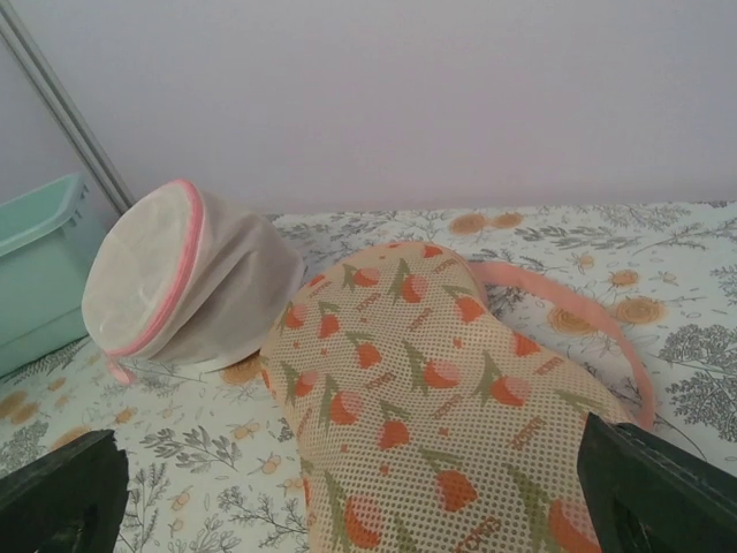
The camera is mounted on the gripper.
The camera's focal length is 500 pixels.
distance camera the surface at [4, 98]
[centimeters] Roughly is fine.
roughly 72 centimeters
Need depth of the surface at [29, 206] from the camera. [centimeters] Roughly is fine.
roughly 65 centimeters
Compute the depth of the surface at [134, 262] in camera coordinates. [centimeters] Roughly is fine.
roughly 43 centimeters
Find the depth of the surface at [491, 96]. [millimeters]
roughly 467 millimeters
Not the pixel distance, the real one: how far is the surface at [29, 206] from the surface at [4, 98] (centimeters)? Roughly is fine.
roughly 21 centimeters
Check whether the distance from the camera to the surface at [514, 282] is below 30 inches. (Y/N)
Y
